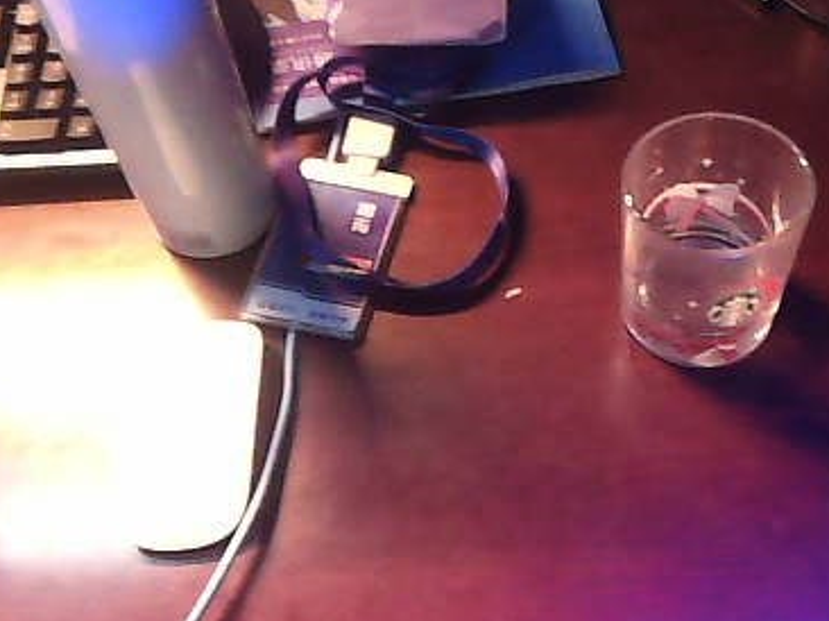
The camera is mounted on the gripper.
Input: I want to know how far the cup at (716, 189) is from the camera.
Output: About 45.6cm.
Input: Can you estimate how wide the cup at (716, 189) actually is?
Output: About 7.0cm.
Input: From the image, estimate how long the cup at (716, 189) really is.
Output: About 11.4cm.
